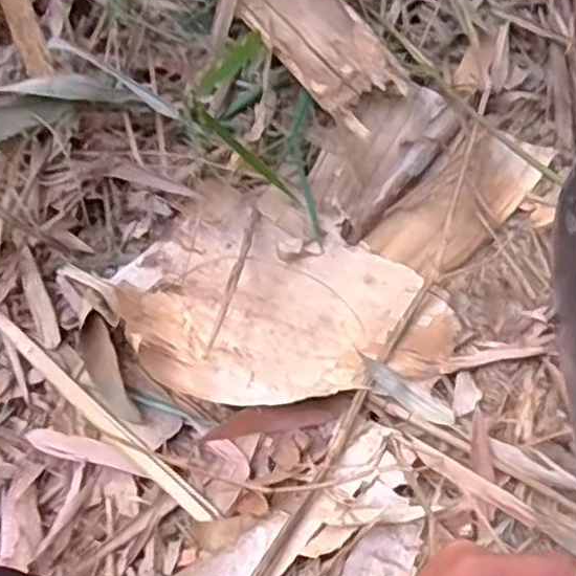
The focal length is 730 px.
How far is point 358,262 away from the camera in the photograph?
84.8 cm

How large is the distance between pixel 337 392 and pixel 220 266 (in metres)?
0.234

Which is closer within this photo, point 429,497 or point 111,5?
point 429,497

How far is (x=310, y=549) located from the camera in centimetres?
66.6

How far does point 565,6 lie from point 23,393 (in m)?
0.787

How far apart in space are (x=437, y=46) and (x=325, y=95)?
175 millimetres

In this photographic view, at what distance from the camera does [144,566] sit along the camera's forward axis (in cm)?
70.9

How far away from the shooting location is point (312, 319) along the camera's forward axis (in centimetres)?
81.2

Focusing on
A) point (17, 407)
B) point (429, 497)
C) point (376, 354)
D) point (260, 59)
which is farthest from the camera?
point (260, 59)

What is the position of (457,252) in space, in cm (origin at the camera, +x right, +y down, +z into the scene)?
(19.3, -3.9, 82.7)

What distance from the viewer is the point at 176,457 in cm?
75.0

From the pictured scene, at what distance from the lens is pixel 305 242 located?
34.28 inches

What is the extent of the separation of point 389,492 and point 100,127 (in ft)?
1.859

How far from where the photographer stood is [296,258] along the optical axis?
0.863m

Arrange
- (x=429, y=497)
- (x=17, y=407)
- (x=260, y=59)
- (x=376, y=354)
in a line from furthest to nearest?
(x=260, y=59) > (x=17, y=407) > (x=376, y=354) > (x=429, y=497)

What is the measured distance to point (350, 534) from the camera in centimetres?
66.5

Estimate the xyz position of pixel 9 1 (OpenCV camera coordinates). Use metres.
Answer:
(-0.342, -0.350, 1.012)

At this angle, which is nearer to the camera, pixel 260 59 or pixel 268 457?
pixel 268 457

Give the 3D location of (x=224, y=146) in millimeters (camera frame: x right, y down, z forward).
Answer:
(-72, -163, 907)

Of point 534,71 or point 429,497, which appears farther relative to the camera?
point 534,71

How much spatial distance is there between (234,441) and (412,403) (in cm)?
18.6

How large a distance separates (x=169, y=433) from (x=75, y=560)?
15.6 centimetres

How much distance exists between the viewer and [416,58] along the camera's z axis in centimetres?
93.0
